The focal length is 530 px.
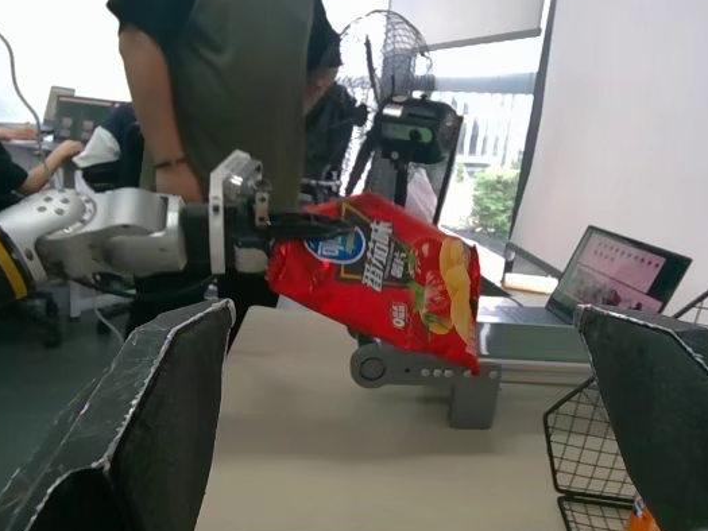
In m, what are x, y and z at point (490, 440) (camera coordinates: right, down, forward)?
(0.122, 0.156, 0.476)

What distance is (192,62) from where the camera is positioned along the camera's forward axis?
93.6cm

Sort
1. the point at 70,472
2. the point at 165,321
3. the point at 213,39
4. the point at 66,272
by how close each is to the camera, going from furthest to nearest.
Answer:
the point at 213,39, the point at 66,272, the point at 165,321, the point at 70,472

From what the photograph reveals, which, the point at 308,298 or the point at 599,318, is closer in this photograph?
the point at 599,318

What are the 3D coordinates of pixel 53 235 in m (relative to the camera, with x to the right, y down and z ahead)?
(-0.216, -0.022, 0.387)

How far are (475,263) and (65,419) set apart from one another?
464 millimetres

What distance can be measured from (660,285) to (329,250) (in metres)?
0.722

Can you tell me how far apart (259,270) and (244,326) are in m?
0.248

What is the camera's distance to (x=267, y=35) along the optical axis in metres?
0.967

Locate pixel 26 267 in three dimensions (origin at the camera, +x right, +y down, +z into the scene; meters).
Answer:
(-0.230, 0.001, 0.379)

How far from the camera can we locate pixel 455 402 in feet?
1.564

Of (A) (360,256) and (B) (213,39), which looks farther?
(B) (213,39)

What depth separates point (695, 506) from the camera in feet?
0.226

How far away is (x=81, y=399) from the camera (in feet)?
0.219

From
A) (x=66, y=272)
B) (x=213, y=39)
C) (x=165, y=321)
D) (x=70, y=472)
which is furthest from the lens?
(x=213, y=39)

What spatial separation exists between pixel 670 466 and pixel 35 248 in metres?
0.412

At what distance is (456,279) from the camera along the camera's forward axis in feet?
1.585

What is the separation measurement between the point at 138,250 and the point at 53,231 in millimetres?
60

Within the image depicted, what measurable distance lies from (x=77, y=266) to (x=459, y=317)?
311mm

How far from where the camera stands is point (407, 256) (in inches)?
18.48

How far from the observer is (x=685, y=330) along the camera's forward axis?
76mm

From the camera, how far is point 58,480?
0.057 m

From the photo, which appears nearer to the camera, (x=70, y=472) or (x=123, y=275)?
(x=70, y=472)
